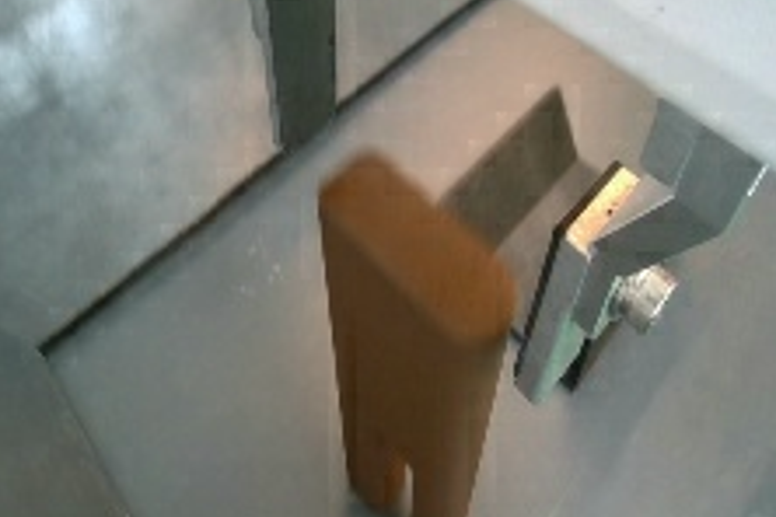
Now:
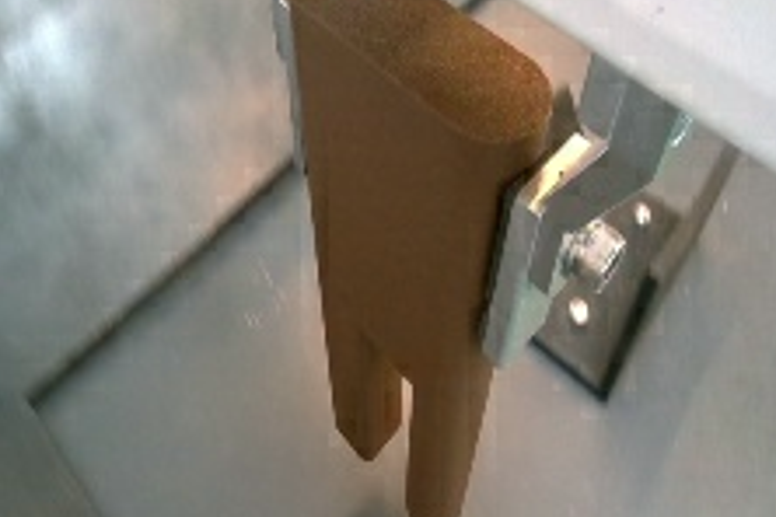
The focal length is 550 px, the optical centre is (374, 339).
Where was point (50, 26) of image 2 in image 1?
[71, 4]
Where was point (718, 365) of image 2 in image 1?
[684, 364]
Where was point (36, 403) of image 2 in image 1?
[46, 351]
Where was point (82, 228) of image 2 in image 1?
[93, 194]
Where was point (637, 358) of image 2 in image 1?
[607, 352]
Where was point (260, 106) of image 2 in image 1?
[265, 91]
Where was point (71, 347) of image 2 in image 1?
[80, 303]
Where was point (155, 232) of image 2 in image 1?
[161, 202]
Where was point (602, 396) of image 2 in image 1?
[570, 386]
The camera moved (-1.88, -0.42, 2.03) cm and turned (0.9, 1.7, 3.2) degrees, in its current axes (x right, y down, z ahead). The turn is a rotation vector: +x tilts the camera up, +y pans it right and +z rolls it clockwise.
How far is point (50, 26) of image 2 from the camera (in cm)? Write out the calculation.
In image 1: (71, 4)
Lens distortion: small, but non-square pixels can throw off triangulation
Estimated depth ≈ 29.5 cm
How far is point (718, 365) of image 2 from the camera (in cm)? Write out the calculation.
In image 1: (684, 364)
Lens distortion: small
Corrected for the turn = (684, 364) rotated by (-0.9, -1.7, -3.2) degrees = (664, 356)
Parallax in x = 664 - 718 = -54 px
Pixels from centre = 664 - 374 = 290 px
Depth = (focal length · move right - pixels from centre · move ahead) / parallax = (550 · (-1.88) - 290 · 2.03) / (-54) = (-1034 - 588.7) / (-54) = -1622.7 / (-54) = 30.1 cm
